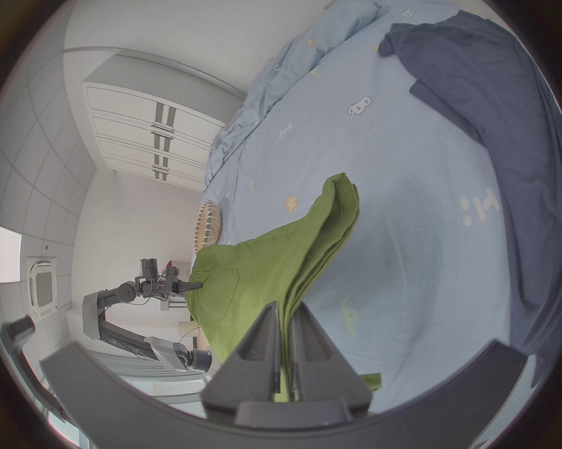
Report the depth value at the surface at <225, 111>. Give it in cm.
roughly 116.8 cm
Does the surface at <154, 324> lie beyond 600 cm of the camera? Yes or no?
no
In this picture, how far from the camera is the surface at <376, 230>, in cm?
roughly 17.7 cm
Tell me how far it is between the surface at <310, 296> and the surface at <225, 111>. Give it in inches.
roughly 63.0 in
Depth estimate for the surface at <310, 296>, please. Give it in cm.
roughly 23.5 cm
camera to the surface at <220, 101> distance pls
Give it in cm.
roughly 114.6 cm
